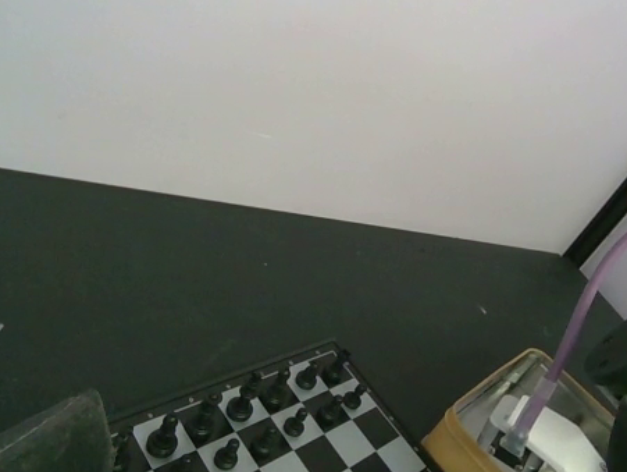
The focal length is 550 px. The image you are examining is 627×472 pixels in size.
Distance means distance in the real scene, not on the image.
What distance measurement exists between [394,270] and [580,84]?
36.7 centimetres

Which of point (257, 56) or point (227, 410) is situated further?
point (257, 56)

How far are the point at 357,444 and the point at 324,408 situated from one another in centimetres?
3.8

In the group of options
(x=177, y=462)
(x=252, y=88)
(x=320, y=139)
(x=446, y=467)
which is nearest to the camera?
(x=177, y=462)

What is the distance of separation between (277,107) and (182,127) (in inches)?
4.11

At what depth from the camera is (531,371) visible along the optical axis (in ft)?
1.815

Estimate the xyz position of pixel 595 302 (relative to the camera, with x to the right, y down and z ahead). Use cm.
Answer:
(45.3, 10.7, 83.6)

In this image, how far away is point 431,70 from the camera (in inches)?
25.08

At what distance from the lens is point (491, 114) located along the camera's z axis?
2.318 feet

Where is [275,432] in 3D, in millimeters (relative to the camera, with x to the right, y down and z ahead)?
(-27, 143, 398)

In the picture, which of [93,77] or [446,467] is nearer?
[446,467]

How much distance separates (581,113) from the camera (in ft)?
2.468

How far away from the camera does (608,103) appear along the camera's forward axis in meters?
0.755

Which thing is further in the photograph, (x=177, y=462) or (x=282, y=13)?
(x=282, y=13)

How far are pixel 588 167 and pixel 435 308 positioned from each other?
1.311 feet

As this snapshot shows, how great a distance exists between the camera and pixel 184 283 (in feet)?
1.704

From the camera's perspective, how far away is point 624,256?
887 mm

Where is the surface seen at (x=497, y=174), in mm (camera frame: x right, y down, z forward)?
(270, -90, 782)

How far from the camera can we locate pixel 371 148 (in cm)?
68.7

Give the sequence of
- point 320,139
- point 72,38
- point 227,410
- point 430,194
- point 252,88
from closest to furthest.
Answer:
1. point 227,410
2. point 72,38
3. point 252,88
4. point 320,139
5. point 430,194

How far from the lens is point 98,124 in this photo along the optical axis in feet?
1.871

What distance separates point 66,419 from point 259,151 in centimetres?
57.4

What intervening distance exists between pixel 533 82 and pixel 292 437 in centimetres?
54.4
